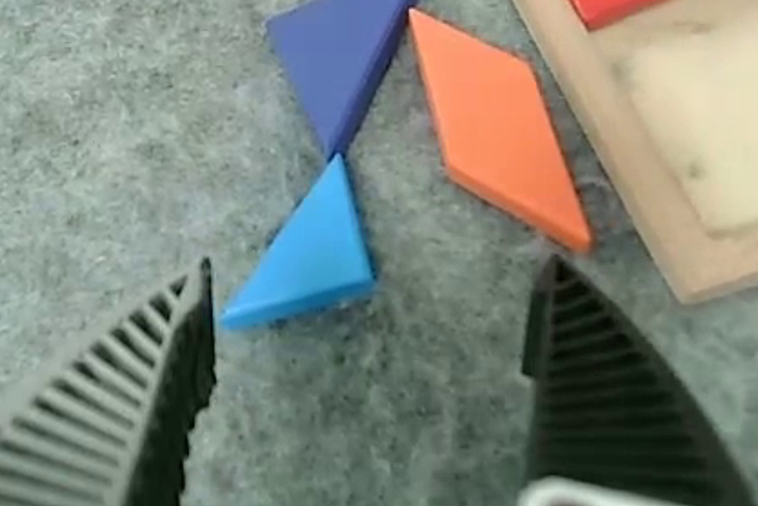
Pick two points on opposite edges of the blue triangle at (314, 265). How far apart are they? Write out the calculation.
Real span ~ 2.3 cm
Edge pixels: (276, 237), (358, 297)
Span in the image = sqrt((358 - 276)**2 + (297 - 237)**2) = 102 px
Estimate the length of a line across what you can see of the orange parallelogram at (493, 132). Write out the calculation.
Real span ~ 2.7 cm
Edge pixels: (440, 151), (548, 113)
Span in the image = sqrt((548 - 440)**2 + (151 - 113)**2) = 114 px
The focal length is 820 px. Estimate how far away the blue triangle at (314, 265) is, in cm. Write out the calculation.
Depth = focal length * real span / span in the image = 820 * 2.3 / 102 = 18.5 cm
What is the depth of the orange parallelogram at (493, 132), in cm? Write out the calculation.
Depth = focal length * real span / span in the image = 820 * 2.7 / 114 = 19.4 cm
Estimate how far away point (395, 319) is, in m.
0.179
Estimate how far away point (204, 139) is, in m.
0.211
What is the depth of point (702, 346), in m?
0.167
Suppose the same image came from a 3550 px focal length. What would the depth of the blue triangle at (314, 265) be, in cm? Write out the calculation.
Depth = focal length * real span / span in the image = 3550 * 2.3 / 102 = 80.0 cm
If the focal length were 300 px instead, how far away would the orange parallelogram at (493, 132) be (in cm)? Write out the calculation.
Depth = focal length * real span / span in the image = 300 * 2.7 / 114 = 7.1 cm
